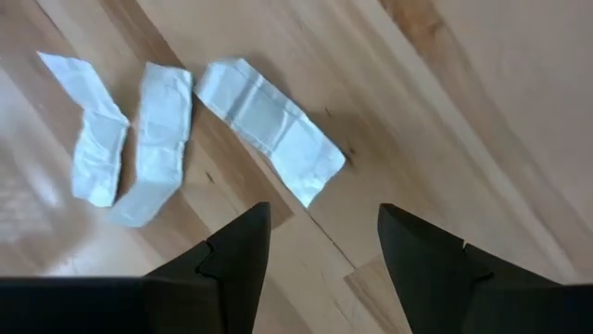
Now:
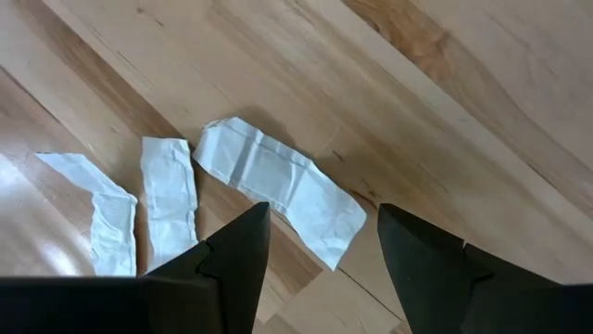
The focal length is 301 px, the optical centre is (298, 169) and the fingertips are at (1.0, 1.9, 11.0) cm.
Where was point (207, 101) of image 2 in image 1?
[216, 40]
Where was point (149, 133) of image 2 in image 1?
[153, 60]
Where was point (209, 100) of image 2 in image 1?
[219, 39]
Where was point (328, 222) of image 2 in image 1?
[309, 165]
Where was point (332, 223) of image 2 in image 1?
[312, 166]
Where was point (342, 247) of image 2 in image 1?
[318, 187]
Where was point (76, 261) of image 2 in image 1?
[54, 175]
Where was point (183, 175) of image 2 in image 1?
[181, 106]
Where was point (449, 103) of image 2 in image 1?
[431, 81]
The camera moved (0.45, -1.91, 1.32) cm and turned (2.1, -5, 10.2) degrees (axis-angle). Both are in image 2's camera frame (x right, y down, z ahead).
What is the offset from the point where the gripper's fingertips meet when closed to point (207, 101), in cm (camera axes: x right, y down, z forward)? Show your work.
In image 1: (216, 40)
Lens distortion: small
Without the rotation = (216, 40) rotated by (-2.1, 5, -10.2) degrees = (225, 69)
Shift in y = 69 - 101 = -32 px
Pixels from centre = 69 - 169 = -100 px
Depth = (focal length · move down - pixels from centre · move ahead) / shift = (301 · (-1.91) - (-100) · 1.32) / (-32) = (-574.91 - (-132)) / (-32) = -442.91 / (-32) = 13.8 cm
Right of the camera = (x - centre x) · depth / focal length = (207 - 298) · 13.8 / 301 = -4.2 cm
Down from the camera = (y - centre y) · depth / focal length = (101 - 169) · 13.8 / 301 = -3.1 cm
From the fingertips = (right, down, depth) - fingertips = (-4.2, -3.1, 13.8) - (1.0, 1.9, 11.0) = (-5.2, -5.0, 2.8) cm
Between the fingers? no
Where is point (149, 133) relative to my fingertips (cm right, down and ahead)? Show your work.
In image 1: (153, 60)
Lens distortion: small
Without the rotation = (153, 60) rotated by (-2.1, 5, -10.2) degrees = (170, 100)
Shift in y = 100 - 133 = -33 px
Pixels from centre = 100 - 169 = -69 px
Depth = (focal length · move down - pixels from centre · move ahead) / shift = (301 · (-1.91) - (-69) · 1.32) / (-33) = (-574.91 - (-91.08)) / (-33) = -483.83 / (-33) = 14.7 cm
Right of the camera = (x - centre x) · depth / focal length = (149 - 298) · 14.7 / 301 = -7.3 cm
Down from the camera = (y - centre y) · depth / focal length = (133 - 169) · 14.7 / 301 = -1.8 cm
From the fingertips = (right, down, depth) - fingertips = (-7.3, -1.8, 14.7) - (1.0, 1.9, 11.0) = (-8.3, -3.7, 3.7) cm
Between the fingers? no
